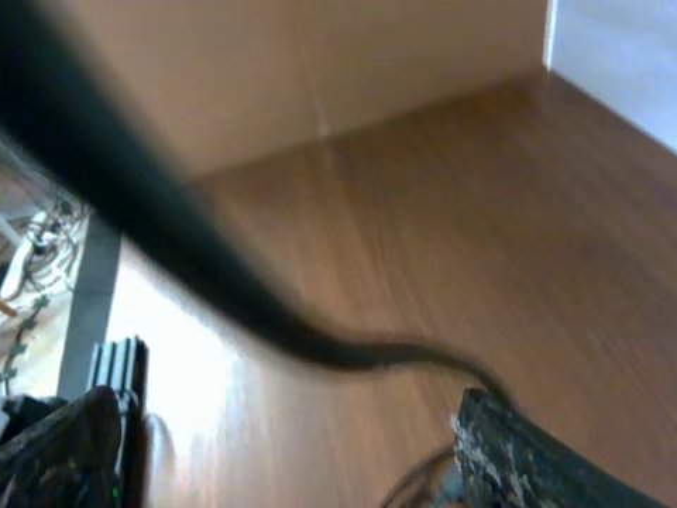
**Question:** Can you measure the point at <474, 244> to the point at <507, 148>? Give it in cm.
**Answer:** 20.9 centimetres

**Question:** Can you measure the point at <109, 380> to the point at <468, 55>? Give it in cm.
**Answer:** 75.4 centimetres

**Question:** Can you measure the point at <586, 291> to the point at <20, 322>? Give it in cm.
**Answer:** 212.2 centimetres

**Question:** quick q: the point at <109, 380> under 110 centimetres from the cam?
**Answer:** yes

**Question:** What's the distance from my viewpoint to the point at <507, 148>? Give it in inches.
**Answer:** 28.5 inches

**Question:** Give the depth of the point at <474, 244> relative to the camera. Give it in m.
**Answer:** 0.600 metres

